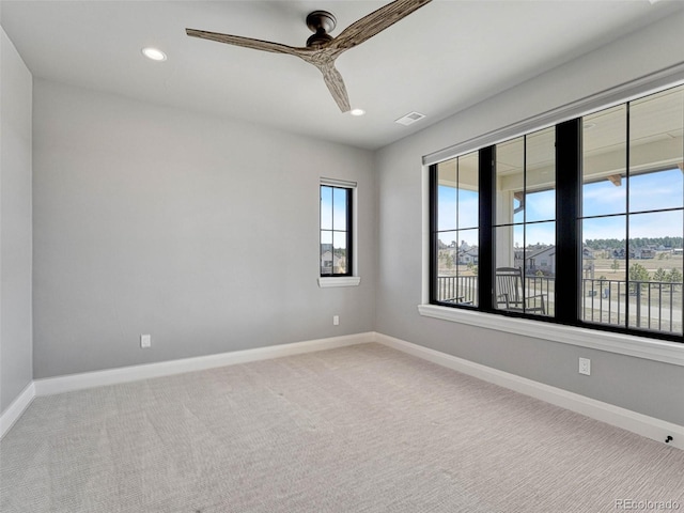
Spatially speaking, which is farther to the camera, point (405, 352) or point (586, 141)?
point (405, 352)

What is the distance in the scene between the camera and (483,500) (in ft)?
5.32

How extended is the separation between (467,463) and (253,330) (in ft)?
8.38

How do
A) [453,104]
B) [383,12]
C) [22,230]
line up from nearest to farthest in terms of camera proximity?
1. [383,12]
2. [22,230]
3. [453,104]

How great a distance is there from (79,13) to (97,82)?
0.94 m

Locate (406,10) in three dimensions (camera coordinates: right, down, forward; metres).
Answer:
(0.32, -1.20, 1.65)

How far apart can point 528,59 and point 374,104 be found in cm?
131

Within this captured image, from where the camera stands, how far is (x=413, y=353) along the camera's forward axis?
3.99 metres

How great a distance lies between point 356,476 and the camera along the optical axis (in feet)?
5.91

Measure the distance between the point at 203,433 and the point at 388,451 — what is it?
1.21 meters

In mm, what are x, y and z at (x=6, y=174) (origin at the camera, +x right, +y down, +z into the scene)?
(-2266, -553, 2281)

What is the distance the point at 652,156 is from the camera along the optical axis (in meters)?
2.43

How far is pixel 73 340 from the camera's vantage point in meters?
2.94

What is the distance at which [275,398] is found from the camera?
2.80m

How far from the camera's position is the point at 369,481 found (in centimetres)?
176

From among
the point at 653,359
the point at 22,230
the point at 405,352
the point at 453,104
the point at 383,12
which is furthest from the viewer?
the point at 405,352

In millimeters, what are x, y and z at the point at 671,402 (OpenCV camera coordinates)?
(2033, 900, 2080)

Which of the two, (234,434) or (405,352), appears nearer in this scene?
(234,434)

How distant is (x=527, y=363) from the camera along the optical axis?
2.85 m

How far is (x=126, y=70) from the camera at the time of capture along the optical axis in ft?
8.75

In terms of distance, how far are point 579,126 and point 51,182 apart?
170 inches

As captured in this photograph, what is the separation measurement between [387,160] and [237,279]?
243 cm

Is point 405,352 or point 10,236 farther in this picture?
point 405,352
